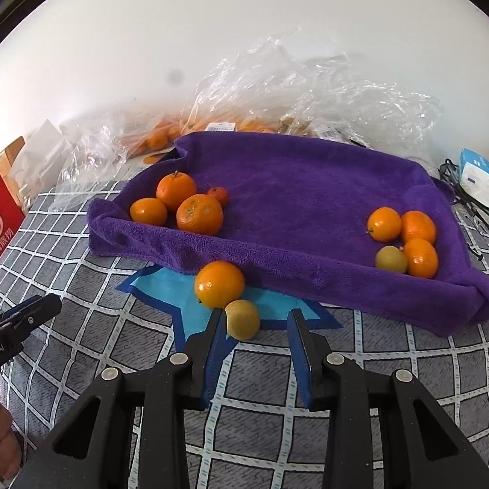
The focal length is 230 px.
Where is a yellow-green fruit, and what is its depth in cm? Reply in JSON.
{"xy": [243, 315], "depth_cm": 13.9}
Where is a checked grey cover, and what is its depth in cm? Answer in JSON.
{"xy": [255, 437], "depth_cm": 10.1}
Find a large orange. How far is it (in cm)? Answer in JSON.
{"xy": [199, 214], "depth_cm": 18.1}
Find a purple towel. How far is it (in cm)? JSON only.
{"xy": [303, 197], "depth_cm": 23.4}
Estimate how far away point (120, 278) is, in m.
0.177
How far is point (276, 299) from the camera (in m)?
0.164
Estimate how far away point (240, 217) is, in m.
0.216
